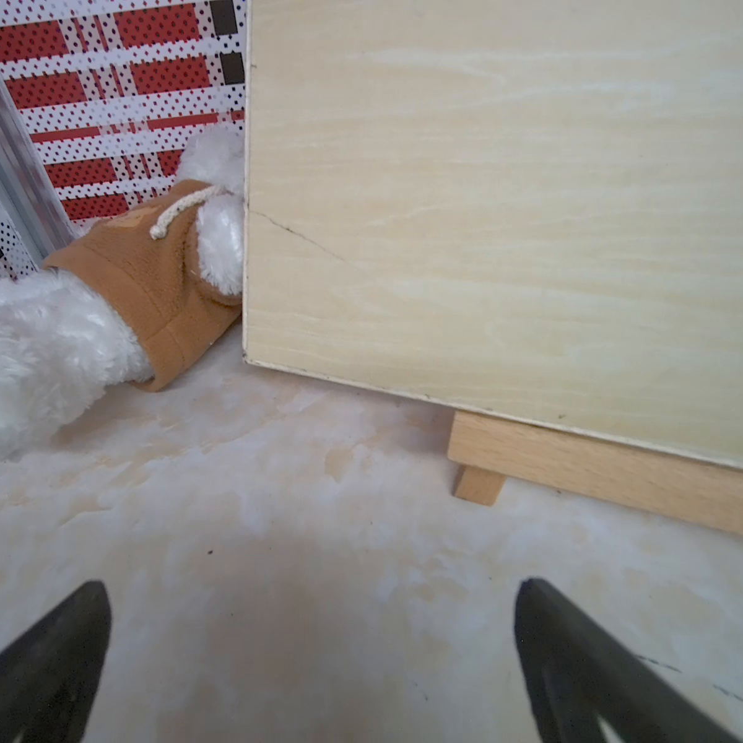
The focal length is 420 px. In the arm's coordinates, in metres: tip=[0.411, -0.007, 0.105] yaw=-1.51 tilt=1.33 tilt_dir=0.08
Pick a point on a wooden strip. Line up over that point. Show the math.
Wooden strip: at (665, 493)
Where the gripper would land: (334, 714)
Gap right in the image ≈ 0.125 m
Gap up in the image ≈ 0.046 m
Image right, in the arm's axes = (cos(yaw), sin(yaw)) = (cos(-1.51), sin(-1.51)) = (0.061, -0.998)
Image up, in the arm's axes = (-sin(yaw), cos(yaw)) = (0.998, 0.061)
Move = gap right × image right + gap up × image up = 0.125 × (0.061, -0.998) + 0.046 × (0.998, 0.061) = (0.054, -0.122) m
Target = tip + move = (0.411, -0.007) + (0.054, -0.122) = (0.465, -0.129) m
Length of the move = √(0.054² + (-0.122)²) = 0.133 m
Lined up before the move (within 0.02 m)? 0.133 ≥ 0.02, so no
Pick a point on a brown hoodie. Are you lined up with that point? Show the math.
Brown hoodie: at (140, 272)
Where the gripper would land: (334, 714)
Gap right in the image ≈ -0.094 m
Gap up in the image ≈ 0.168 m
Image right, in the arm's axes = (cos(yaw), sin(yaw)) = (cos(-1.51), sin(-1.51)) = (0.061, -0.998)
Image up, in the arm's axes = (-sin(yaw), cos(yaw)) = (0.998, 0.061)
Move = gap right × image right + gap up × image up = -0.094 × (0.061, -0.998) + 0.168 × (0.998, 0.061) = (0.162, 0.104) m
Target = tip + move = (0.411, -0.007) + (0.162, 0.104) = (0.573, 0.097) m
Length of the move = √(0.162² + 0.104²) = 0.193 m
Lined up (within 0.02 m)? 0.193 ≥ 0.02, so no
